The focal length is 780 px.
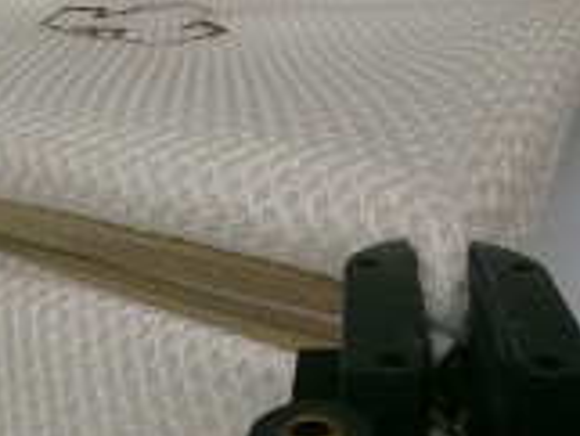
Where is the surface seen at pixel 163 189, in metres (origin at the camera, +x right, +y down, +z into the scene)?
(-0.022, -0.005, 0.142)

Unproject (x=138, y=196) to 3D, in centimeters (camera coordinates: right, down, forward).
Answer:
(-2.7, -0.4, 14.5)

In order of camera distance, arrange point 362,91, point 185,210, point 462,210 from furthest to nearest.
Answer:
point 362,91 → point 185,210 → point 462,210

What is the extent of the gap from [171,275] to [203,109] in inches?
1.51

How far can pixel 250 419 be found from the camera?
117 mm

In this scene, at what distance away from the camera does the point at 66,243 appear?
162mm

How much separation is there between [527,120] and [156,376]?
0.079 m

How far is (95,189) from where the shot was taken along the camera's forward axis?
15.2 centimetres

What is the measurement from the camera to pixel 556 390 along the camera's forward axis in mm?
73

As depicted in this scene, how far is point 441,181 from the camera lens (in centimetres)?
11.9

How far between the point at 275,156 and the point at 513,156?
40mm

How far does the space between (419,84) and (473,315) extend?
0.253 feet

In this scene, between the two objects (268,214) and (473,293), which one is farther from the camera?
(268,214)

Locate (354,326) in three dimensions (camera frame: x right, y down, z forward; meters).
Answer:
(0.007, 0.012, 0.087)

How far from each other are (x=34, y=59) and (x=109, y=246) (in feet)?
0.256

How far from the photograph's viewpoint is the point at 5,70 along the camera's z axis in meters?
0.201

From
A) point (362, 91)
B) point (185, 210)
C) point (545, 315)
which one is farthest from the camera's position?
point (362, 91)

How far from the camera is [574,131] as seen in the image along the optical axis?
23.3 centimetres

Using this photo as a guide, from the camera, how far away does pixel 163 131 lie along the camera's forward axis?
0.155 m

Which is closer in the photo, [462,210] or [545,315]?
[545,315]

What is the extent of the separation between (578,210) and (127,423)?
5.37 inches

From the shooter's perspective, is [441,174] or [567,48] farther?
[567,48]

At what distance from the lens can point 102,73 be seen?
19.5 centimetres
